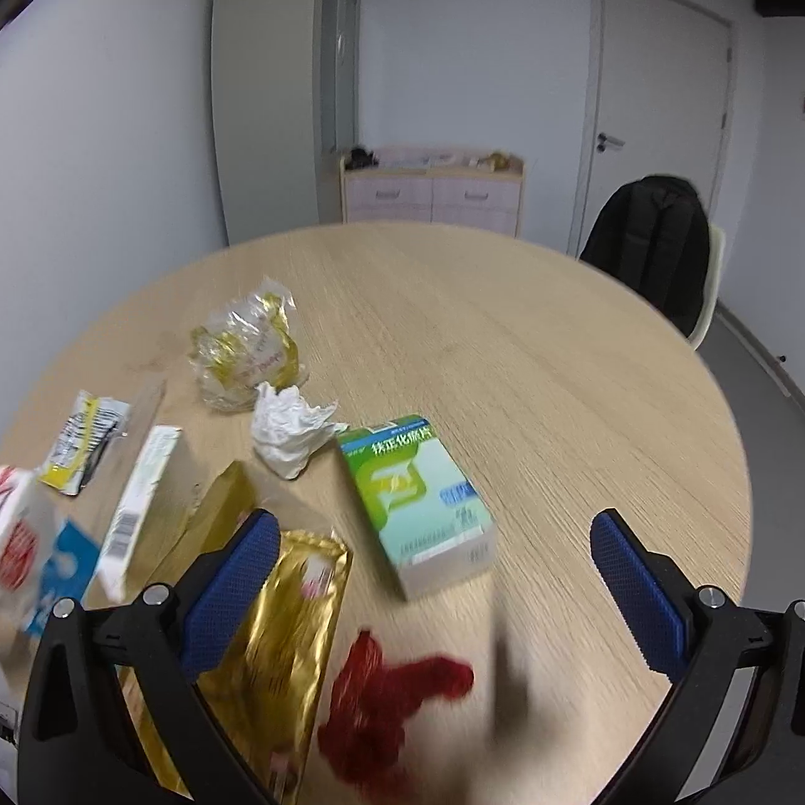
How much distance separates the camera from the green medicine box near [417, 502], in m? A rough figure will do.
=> I'd estimate 0.17 metres.
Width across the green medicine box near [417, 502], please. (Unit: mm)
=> Around 49 millimetres, I'd say.
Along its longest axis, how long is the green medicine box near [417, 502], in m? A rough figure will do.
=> Maybe 0.09 metres.
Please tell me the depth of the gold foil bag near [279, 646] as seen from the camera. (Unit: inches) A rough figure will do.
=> Estimated at 6 inches.
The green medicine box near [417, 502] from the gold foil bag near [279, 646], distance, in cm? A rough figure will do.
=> I get 10 centimetres.
